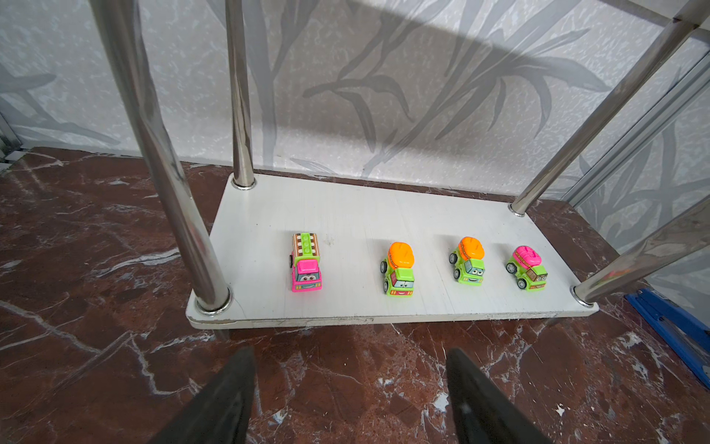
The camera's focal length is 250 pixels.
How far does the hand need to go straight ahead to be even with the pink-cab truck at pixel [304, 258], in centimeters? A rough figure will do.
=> 14cm.
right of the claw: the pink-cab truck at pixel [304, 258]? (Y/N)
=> N.
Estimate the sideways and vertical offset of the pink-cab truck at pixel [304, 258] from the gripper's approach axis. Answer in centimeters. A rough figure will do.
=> Left by 5cm, down by 5cm.
